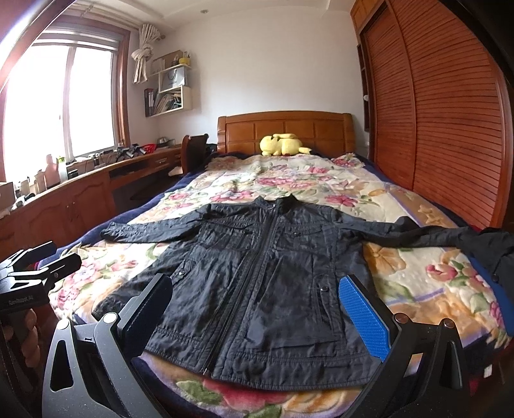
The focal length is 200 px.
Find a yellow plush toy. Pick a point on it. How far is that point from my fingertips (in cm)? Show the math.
Where the fingertips would meet: pixel (255, 274), depth: about 12.9 cm
Yellow plush toy: pixel (281, 144), depth: about 168.3 cm
Forward = object depth - fingertip depth = 168.3 - 12.9 = 155.4 cm
Right of the fingertips: about 24.1 cm
Down from the fingertips: about -68.6 cm
Total distance = sqrt(forward^2 + right^2 + down^2) = sqrt(155.4^2 + 24.1^2 + (-68.6)^2) = 171.6 cm
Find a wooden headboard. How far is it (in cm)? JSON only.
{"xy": [327, 132], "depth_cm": 178.1}
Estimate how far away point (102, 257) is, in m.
0.480
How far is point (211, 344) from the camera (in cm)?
22.5
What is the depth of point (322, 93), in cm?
168.8
